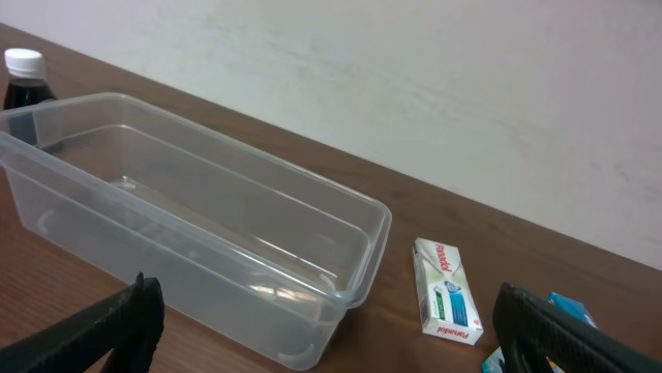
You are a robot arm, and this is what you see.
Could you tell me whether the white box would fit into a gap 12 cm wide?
Yep.
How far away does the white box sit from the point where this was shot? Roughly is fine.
33 cm.
